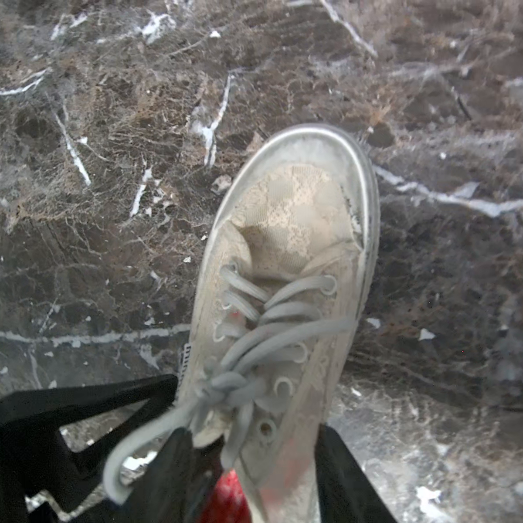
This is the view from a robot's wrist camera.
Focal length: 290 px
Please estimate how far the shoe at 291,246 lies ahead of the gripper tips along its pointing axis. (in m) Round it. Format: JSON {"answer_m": 0.08}
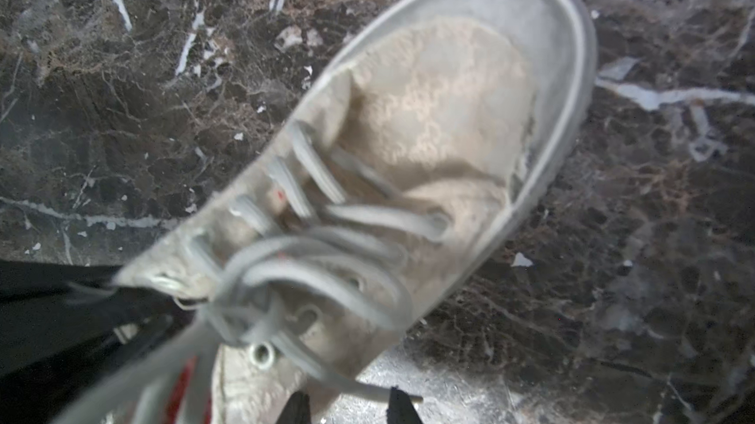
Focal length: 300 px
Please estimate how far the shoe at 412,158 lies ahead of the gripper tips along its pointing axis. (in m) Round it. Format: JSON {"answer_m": 0.04}
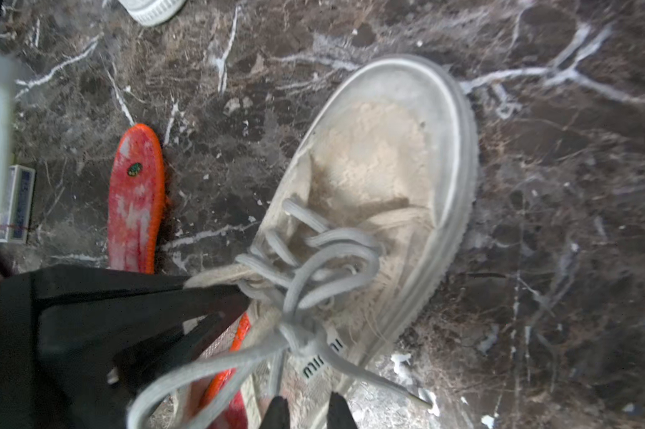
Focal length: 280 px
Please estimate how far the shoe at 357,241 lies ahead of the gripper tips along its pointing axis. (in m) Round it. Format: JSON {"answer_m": 0.05}
